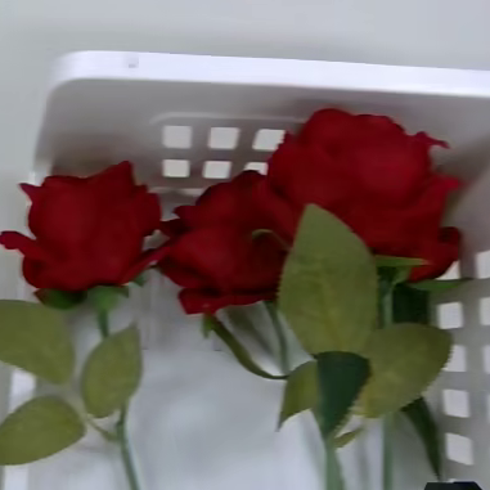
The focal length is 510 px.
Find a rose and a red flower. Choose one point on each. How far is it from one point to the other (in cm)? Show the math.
Rose: at (215, 251), depth ≈ 26.1 cm
Red flower: at (103, 228), depth ≈ 24.0 cm
Gap in the image plane ≈ 5.5 cm
Depth gap = 26.1 - 24.0 = 2.1 cm
Straight-line distance = √(gap in the image plane² + depth gap²) = √(5.5² + 2.1²) = 5.9 cm
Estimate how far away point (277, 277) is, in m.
0.256
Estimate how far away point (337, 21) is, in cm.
36.8
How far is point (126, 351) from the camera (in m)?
0.230
